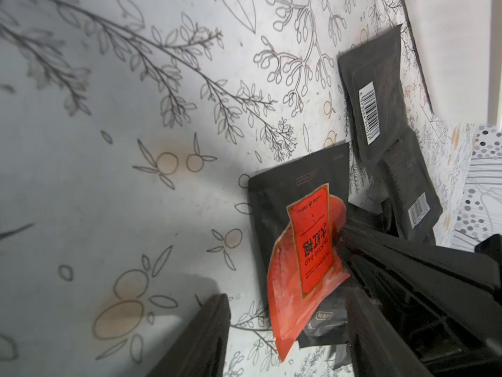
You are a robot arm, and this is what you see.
The gripper, to aim squarely at the barcode @ 367,92, must move in the image up.
The axial distance from the jaws to the barcode @ 367,92 is 93mm.
For the fingers to line up with the barcode @ 367,92, the hand should shift 54mm right.
